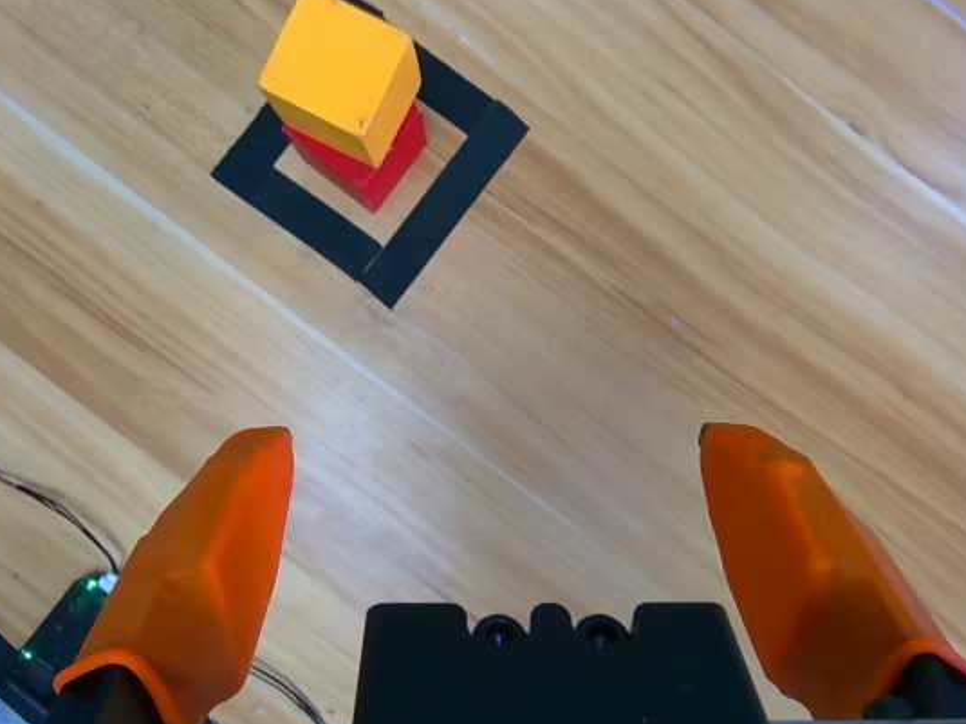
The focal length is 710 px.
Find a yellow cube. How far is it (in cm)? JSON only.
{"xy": [343, 74], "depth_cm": 23.6}
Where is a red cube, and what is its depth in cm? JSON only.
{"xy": [367, 183], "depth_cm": 28.4}
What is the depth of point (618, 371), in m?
0.320
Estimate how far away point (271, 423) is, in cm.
32.1
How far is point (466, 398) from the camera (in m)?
0.321
